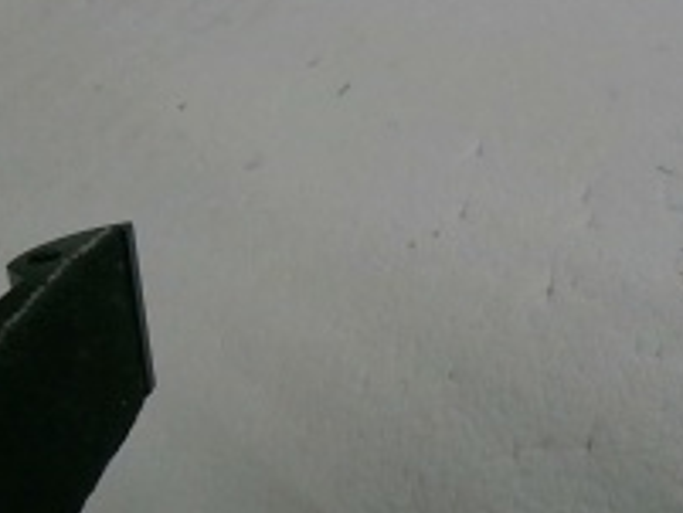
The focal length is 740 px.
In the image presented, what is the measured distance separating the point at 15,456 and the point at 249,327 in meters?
0.087

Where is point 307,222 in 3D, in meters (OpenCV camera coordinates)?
(-0.007, -0.008, 0.173)

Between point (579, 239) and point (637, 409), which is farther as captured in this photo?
point (579, 239)

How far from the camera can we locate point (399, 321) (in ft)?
0.508

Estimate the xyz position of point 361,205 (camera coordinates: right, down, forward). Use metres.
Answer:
(0.005, -0.012, 0.173)

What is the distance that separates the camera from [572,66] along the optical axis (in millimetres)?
188

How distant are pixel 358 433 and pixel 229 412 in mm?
26

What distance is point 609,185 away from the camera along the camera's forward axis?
0.540ft

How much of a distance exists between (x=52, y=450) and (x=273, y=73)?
0.143 m

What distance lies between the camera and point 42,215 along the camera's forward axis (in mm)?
188

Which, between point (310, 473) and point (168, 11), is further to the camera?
point (168, 11)

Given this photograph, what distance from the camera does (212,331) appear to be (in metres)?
0.161

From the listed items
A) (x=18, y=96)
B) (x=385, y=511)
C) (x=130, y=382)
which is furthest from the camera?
(x=18, y=96)

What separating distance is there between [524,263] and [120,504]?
0.304 ft

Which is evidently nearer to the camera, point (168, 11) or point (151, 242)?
point (151, 242)

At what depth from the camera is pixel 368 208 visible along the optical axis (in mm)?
173

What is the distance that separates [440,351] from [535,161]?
0.178 ft

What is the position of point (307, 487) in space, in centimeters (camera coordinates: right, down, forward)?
(-0.6, 4.2, 13.9)

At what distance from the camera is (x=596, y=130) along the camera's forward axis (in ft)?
0.571

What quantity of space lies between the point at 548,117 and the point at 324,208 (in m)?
0.060

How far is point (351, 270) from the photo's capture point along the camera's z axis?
0.164 m

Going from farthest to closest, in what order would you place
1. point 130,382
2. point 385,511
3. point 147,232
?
point 147,232 → point 385,511 → point 130,382

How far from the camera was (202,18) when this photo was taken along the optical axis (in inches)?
8.74
